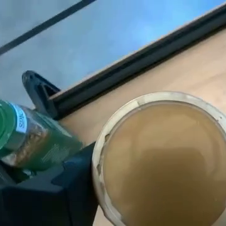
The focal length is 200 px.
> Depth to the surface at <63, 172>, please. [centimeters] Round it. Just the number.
7
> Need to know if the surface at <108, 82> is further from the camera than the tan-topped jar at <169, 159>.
Yes.
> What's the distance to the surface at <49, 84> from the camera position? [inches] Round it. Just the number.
12
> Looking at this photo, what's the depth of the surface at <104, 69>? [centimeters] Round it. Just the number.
26
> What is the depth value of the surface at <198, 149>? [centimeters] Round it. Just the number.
7
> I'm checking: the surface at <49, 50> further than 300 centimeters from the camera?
No.
